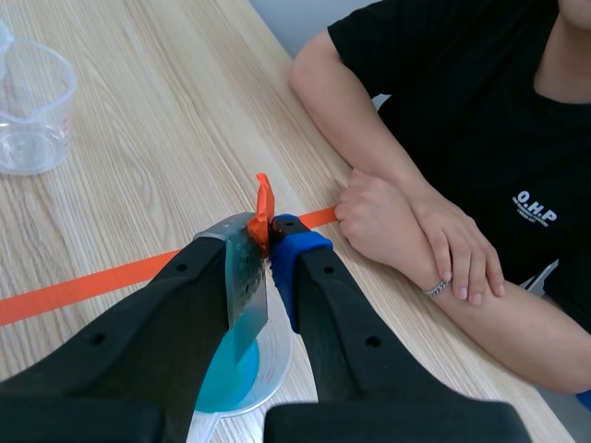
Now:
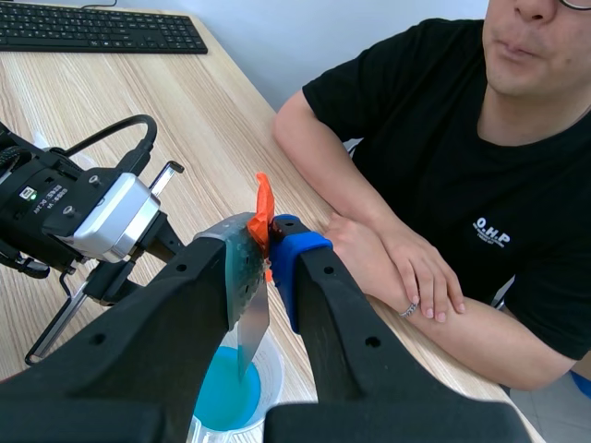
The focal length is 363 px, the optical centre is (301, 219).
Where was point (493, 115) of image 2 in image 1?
[557, 66]
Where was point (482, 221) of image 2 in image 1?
[525, 194]
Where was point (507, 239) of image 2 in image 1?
[553, 217]
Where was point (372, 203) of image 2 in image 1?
[400, 163]
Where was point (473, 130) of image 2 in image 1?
[528, 83]
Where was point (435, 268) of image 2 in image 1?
[472, 241]
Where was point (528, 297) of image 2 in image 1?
[576, 285]
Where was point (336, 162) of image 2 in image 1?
[361, 114]
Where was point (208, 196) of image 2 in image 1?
[209, 136]
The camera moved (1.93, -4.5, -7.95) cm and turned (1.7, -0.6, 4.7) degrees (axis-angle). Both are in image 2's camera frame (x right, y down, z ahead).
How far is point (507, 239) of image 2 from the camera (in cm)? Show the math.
In image 1: (553, 217)
Lens distortion: small
Without the rotation = (553, 217) rotated by (-1.7, 0.6, -4.7) degrees = (558, 207)
Disparity in x = 558 - 507 = 51 px
Pixels from centre = 558 - 301 = 257 px
Depth = (focal length * move right - pixels from centre * move ahead) / disparity = (363 * 1.93 - 257 * (-7.95)) / 51 = (700.59 - (-2043.15)) / 51 = 2743.74 / 51 = 53.8 cm
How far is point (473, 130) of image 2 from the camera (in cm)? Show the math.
In image 1: (528, 83)
Lens distortion: small
Without the rotation = (528, 83) rotated by (-1.7, 0.6, -4.7) degrees = (519, 76)
Disparity in y = 76 - 130 = -54 px
Pixels from centre = 76 - 219 = -143 px
Depth = (focal length * move down - pixels from centre * move ahead) / disparity = (363 * (-4.5) - (-143) * (-7.95)) / (-54) = (-1633.5 - 1136.85) / (-54) = -2770.35 / (-54) = 51.3 cm
